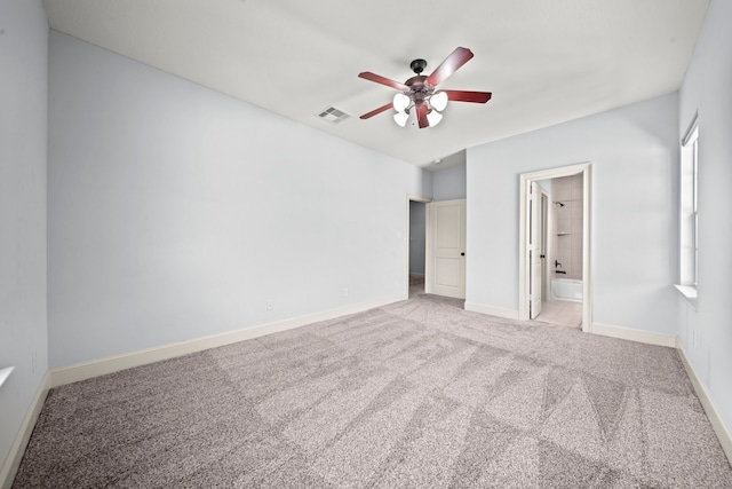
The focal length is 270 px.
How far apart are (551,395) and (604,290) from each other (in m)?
2.13

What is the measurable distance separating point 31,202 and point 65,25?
148 centimetres

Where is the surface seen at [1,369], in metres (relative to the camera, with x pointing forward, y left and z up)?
(1.23, 1.65, -0.56)

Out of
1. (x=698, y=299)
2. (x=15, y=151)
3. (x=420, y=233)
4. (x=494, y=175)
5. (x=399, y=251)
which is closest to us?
(x=15, y=151)

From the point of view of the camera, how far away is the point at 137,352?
248 cm

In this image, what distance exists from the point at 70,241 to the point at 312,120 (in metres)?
2.78

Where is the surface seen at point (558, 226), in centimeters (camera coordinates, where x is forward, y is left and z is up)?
(594, -419, 40)

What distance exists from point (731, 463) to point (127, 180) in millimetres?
4459

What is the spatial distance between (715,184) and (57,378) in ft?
16.4

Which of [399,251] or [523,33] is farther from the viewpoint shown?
[399,251]

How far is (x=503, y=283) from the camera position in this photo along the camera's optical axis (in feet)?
13.9

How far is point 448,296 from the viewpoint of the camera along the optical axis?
229 inches

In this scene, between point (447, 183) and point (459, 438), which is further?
point (447, 183)

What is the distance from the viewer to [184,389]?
2.10m

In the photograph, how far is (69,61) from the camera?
2.21 m

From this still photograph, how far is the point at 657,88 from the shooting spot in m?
2.90

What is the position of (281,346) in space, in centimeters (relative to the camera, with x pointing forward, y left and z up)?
(299, 92, -112)

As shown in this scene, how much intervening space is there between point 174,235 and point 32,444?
1.68 metres

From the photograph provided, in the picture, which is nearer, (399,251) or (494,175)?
(494,175)

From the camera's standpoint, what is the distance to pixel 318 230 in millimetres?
3963

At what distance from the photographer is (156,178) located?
259cm

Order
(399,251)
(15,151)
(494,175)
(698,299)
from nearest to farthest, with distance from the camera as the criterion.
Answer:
(15,151) < (698,299) < (494,175) < (399,251)

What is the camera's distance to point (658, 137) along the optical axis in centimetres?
305
